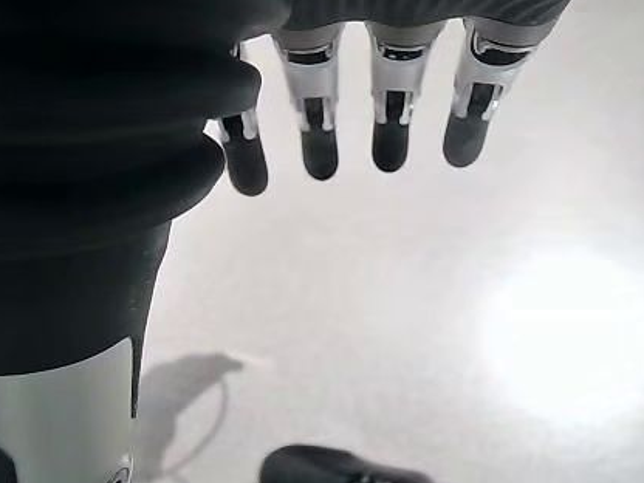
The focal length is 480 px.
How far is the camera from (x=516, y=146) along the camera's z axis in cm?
51.5

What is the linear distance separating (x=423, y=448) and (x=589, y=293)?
231 mm

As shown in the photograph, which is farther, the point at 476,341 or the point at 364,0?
the point at 476,341

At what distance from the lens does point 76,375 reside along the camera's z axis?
0.063m

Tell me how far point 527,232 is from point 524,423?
19.3 cm

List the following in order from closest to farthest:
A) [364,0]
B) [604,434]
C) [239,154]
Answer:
[364,0]
[239,154]
[604,434]

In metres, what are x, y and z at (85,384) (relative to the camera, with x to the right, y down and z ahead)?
(-0.031, 0.019, 0.065)

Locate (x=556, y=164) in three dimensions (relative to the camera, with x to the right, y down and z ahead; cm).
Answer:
(25.7, -8.4, 50.5)

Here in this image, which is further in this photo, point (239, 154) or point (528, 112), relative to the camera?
point (528, 112)

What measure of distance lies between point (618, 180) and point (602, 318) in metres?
0.152

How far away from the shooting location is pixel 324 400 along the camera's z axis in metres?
0.489

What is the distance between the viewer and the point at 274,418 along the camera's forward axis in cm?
49.4

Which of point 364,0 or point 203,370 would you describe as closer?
point 364,0

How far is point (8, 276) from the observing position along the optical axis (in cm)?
5.3

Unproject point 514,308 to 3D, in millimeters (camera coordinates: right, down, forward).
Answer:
(200, 70, 481)

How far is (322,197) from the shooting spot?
0.533 meters

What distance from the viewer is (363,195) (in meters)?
0.526

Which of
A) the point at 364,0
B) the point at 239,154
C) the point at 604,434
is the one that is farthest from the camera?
the point at 604,434

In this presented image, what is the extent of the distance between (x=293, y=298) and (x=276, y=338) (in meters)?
0.046

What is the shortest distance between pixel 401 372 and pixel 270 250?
0.629 feet

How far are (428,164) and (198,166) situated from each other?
1.591 ft

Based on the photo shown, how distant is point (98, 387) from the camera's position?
67mm

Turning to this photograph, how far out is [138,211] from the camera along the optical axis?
0.057 metres
